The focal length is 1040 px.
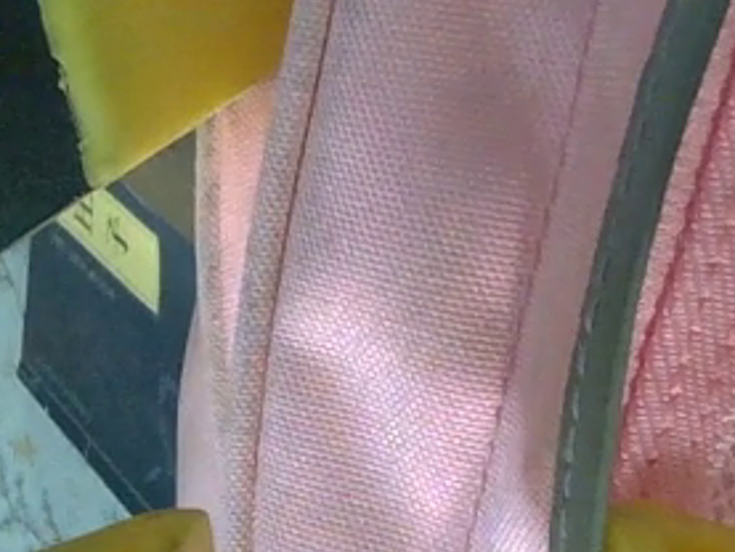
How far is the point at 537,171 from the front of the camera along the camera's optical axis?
0.388 ft

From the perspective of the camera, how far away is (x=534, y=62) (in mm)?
117

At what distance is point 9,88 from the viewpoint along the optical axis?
0.390 ft

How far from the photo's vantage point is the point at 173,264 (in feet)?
1.136

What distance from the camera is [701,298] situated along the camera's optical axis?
0.114 meters

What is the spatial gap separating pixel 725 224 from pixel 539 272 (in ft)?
0.069

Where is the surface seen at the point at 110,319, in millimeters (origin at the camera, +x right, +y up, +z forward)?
(-95, -15, 390)

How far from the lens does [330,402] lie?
0.135 metres

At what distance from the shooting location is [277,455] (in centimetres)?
14.0

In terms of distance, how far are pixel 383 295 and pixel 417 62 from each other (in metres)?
0.029

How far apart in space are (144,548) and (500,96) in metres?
0.065

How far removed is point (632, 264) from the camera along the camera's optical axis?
0.098 meters

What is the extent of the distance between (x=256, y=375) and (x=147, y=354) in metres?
0.239

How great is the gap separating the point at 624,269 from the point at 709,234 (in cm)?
2.0

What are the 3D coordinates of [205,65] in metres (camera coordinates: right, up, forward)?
(-0.020, 0.026, 0.128)

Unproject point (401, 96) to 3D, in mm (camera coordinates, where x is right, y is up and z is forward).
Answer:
(4, 22, 128)

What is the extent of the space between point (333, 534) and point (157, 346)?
0.239 m

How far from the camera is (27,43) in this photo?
0.387 ft
